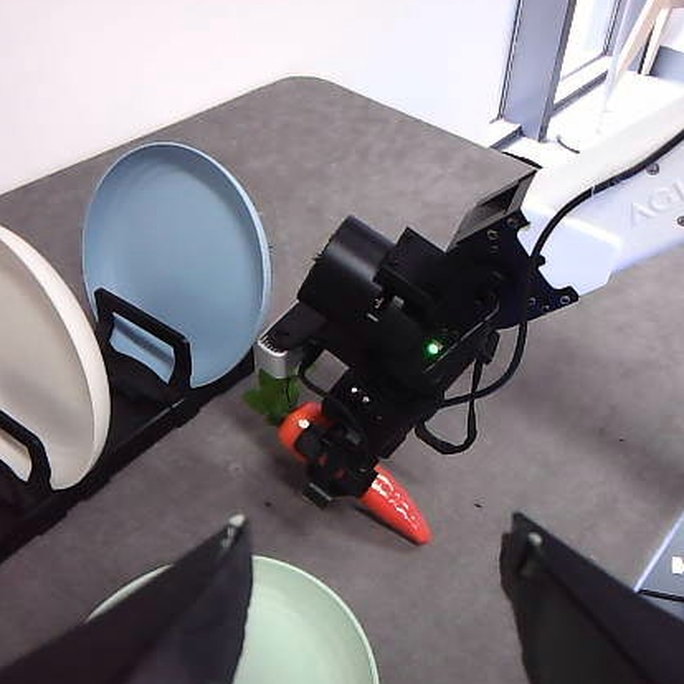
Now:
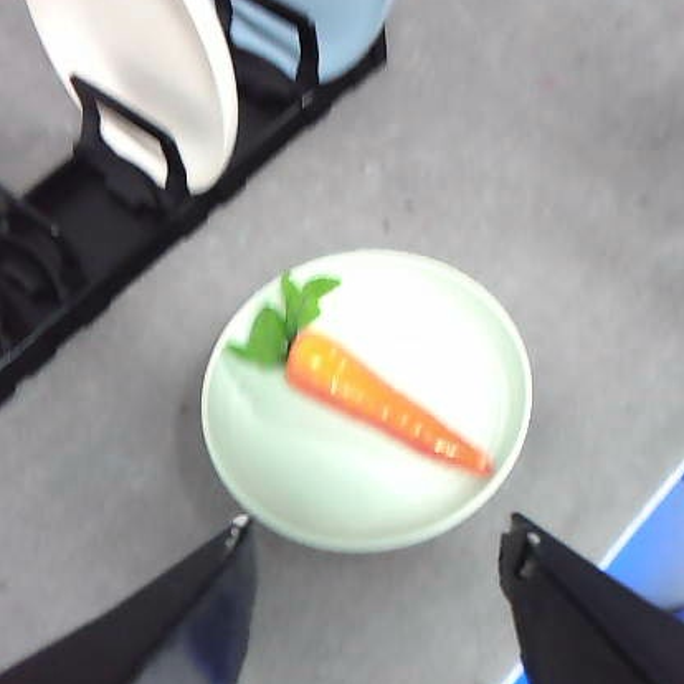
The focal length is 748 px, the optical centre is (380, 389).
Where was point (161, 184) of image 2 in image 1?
[24, 478]
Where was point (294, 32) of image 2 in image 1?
[170, 346]
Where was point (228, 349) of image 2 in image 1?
hidden
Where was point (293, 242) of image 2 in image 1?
[152, 538]
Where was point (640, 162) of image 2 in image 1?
[474, 470]
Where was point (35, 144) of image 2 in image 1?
out of view
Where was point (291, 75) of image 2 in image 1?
[165, 380]
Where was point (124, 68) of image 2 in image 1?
[1, 374]
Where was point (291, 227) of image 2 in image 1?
[152, 523]
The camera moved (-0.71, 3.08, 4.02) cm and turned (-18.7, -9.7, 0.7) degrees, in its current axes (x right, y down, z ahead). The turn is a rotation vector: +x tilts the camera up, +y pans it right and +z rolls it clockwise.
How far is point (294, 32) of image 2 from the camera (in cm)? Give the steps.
In image 1: (170, 346)
Lens distortion: small
Corrected for the turn = (170, 346) rotated by (18.7, 9.7, -0.7) degrees = (290, 94)
Disparity in y = 94 − 32 = 62 px
Pixels from centre = 94 − 389 = -295 px
Depth = (focal length × move down − pixels from centre × move ahead) / disparity = (748 × 3.08 − (-295) × 4.02) / 62 = (2303.84 − (-1185.9)) / 62 = 3489.74 / 62 = 56.3 cm
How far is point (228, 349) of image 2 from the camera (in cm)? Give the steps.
In image 1: hidden, so can't triangulate
Depth ≈ 48.3 cm
